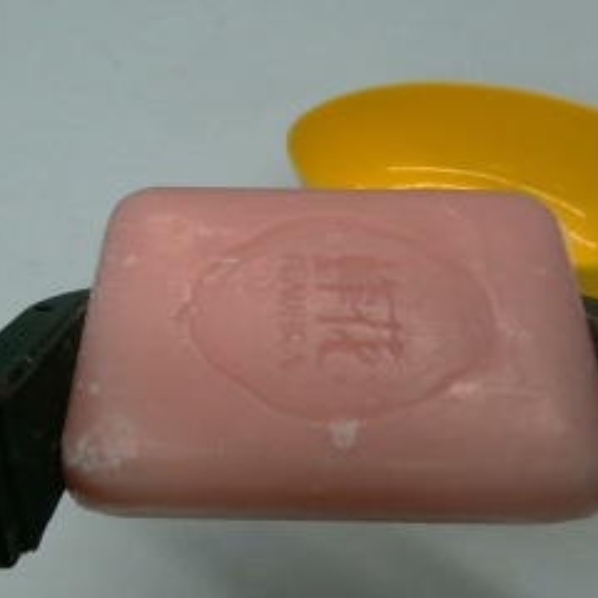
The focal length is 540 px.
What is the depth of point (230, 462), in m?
0.067
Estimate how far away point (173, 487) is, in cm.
6.8
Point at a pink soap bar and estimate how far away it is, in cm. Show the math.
Location: (337, 370)
Edge pixels: (80, 355), (594, 355)
Span in pixels = 594 − 80 = 514 px
Actual span ≈ 7.1 cm
Distance = focal length × actual span ÷ span in pixels = 540 × 7.1 ÷ 514 = 7.5 cm
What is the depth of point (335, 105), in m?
0.193
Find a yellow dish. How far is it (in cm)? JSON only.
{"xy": [447, 135], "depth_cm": 19.6}
